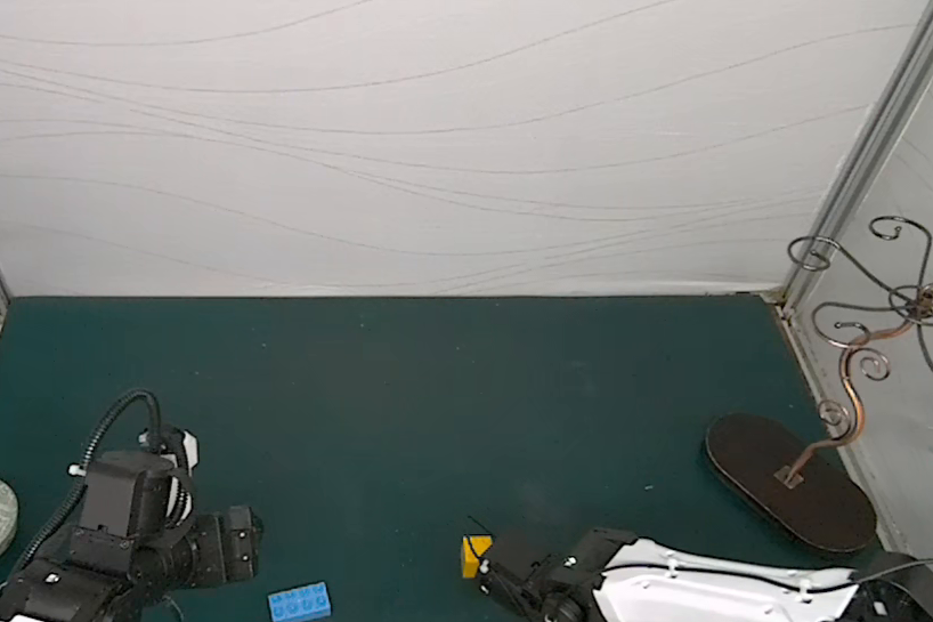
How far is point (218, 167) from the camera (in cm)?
108.6
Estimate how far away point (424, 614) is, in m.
0.922
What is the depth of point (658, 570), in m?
0.602
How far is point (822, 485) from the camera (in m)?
1.024
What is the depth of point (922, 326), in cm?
77.3
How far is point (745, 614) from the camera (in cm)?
53.0
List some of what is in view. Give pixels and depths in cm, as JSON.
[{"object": "blue long lego brick", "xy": [291, 607], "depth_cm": 91.6}, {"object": "metal scroll cup stand", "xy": [871, 325], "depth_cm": 81.4}]
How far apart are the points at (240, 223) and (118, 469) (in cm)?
60.7
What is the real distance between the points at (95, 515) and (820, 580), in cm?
49.6
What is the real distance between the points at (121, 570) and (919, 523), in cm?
90.8
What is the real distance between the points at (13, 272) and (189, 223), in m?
0.289
